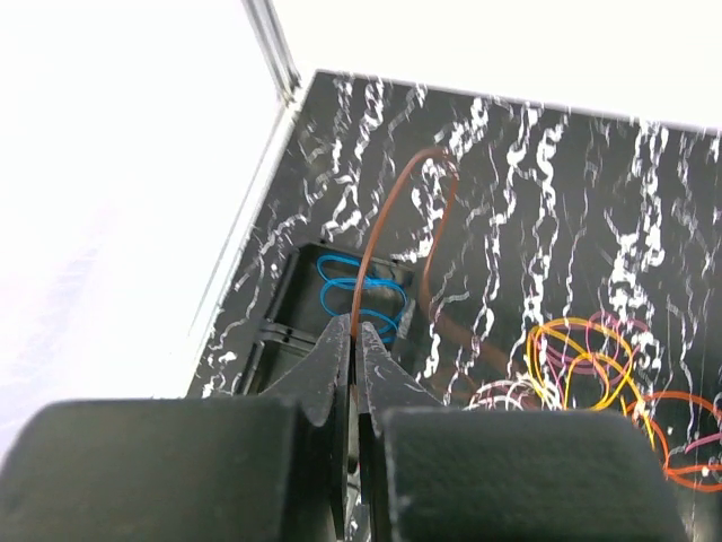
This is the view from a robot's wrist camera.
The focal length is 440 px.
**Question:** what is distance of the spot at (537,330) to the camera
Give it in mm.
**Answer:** About 533mm from the camera.

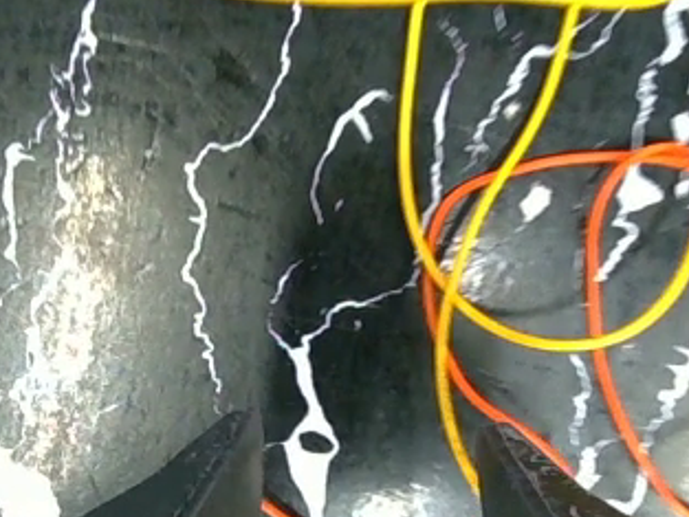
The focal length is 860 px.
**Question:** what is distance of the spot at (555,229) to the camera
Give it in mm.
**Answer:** About 171mm from the camera.

